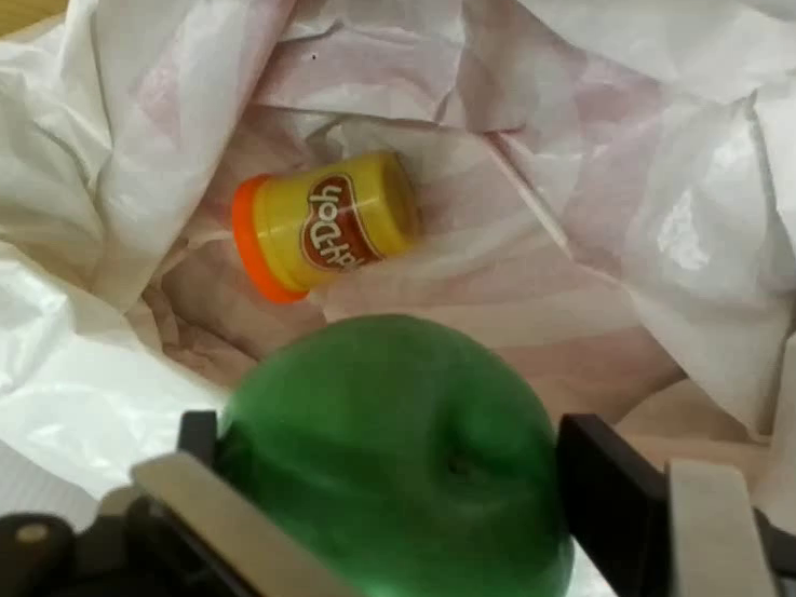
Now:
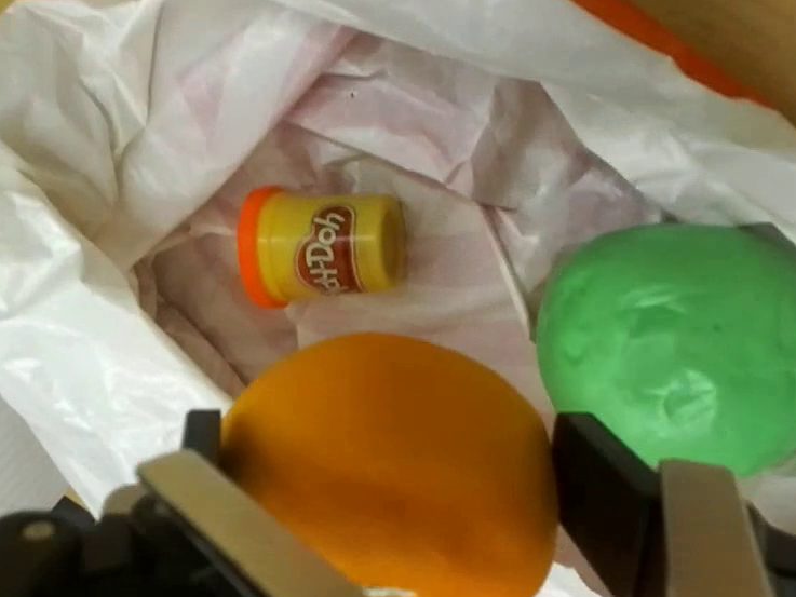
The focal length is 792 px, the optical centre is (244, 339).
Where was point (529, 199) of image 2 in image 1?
[533, 112]
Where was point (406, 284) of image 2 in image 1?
[426, 238]
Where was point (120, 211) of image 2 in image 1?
[111, 244]
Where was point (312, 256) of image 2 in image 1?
[318, 236]
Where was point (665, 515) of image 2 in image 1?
on the gripper
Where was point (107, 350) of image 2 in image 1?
[126, 395]
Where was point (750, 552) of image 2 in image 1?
on the gripper
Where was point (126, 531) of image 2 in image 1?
on the gripper
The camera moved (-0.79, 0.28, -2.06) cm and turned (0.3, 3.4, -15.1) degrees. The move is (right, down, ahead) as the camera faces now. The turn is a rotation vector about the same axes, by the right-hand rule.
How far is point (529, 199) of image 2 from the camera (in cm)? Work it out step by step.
In image 1: (533, 112)
Lens distortion: small
With the camera's turn undone = (533, 112) rotated by (-0.3, -3.4, 15.1) degrees = (528, 196)
Parallax in y = 196 - 199 = -3 px, too small to triangulate
Depth ≈ 27.2 cm
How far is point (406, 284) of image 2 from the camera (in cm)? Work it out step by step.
In image 1: (426, 238)
Lens distortion: small
With the camera's turn undone = (426, 238) rotated by (-0.3, -3.4, 15.1) degrees = (397, 288)
Parallax in x = 397 - 406 = -9 px, too small to triangulate
Depth ≈ 32.4 cm
